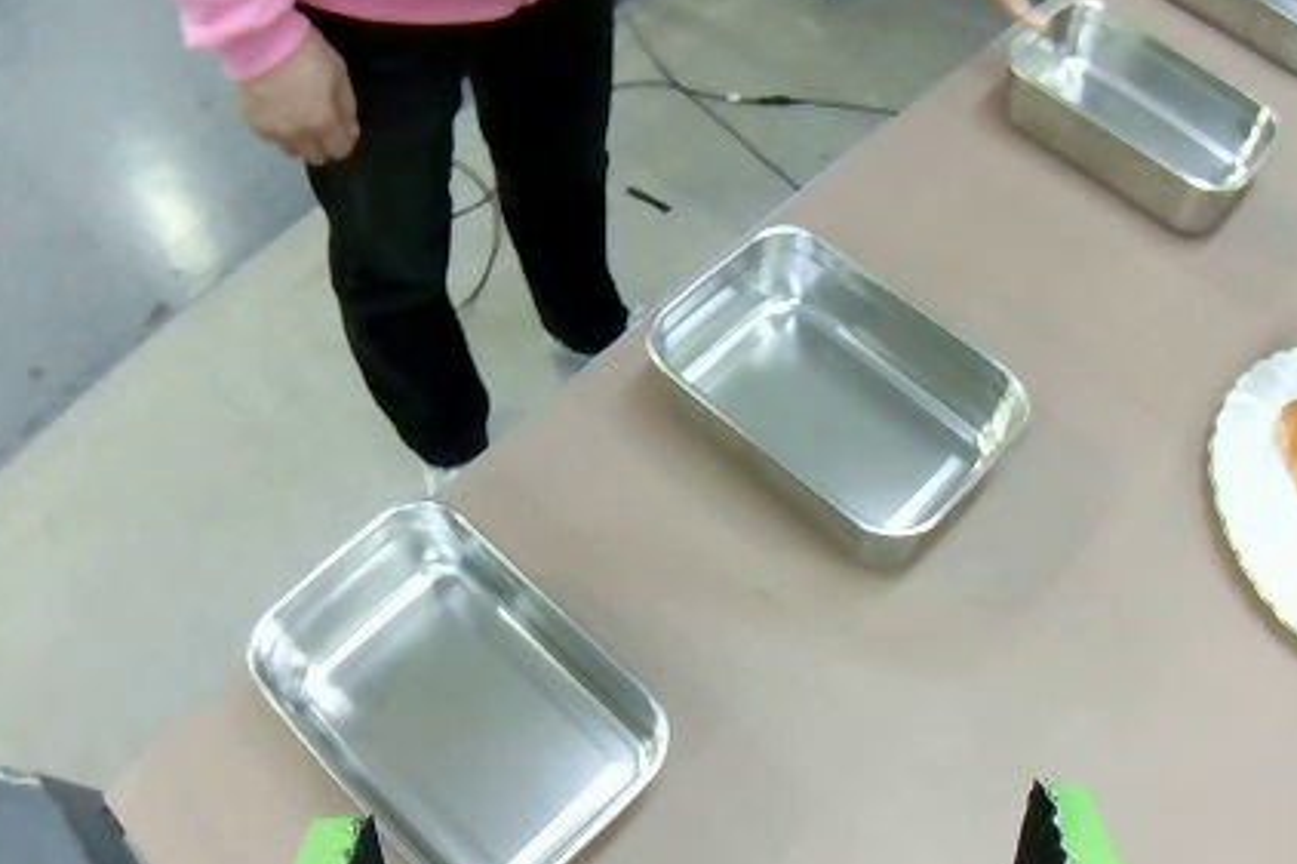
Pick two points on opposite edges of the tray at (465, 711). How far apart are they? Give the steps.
Real size ≈ 12.9 cm
Opposite edges: (357, 800), (552, 604)
Size in pixels = √((552 - 357)² + (800 - 604)²) = 276 px
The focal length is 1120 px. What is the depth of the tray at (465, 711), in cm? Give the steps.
Distance = focal length · real size / size in pixels = 1120 · 12.9 / 276 = 52.3 cm
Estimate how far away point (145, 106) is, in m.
2.164
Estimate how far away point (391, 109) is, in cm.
100.9
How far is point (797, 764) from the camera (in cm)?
52.6
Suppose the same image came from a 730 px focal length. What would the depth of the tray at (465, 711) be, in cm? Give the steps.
Distance = focal length · real size / size in pixels = 730 · 12.9 / 276 = 34.1 cm
